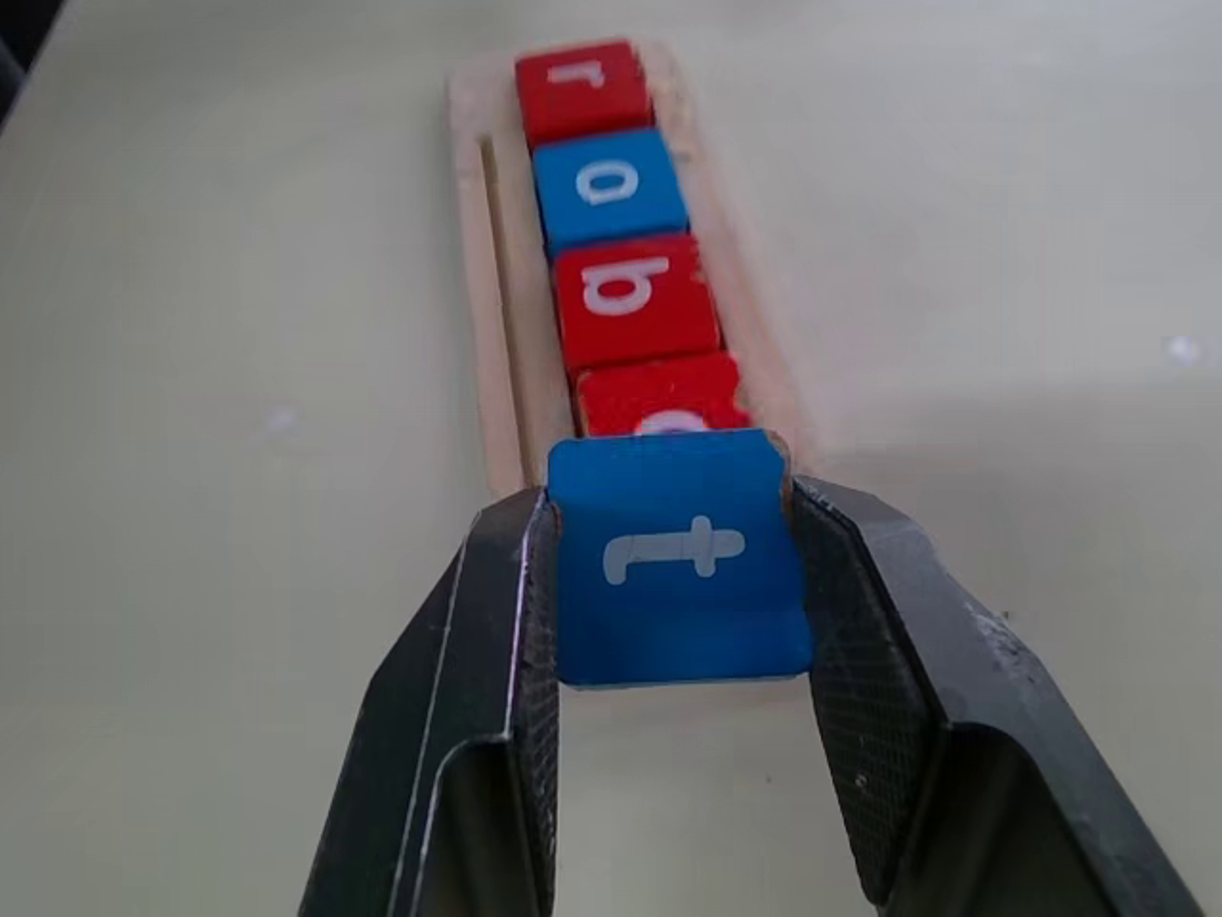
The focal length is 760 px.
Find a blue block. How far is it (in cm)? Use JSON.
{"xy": [608, 186], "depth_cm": 16.2}
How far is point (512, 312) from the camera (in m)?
0.152
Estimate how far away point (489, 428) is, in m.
0.140
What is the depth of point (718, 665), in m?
0.090
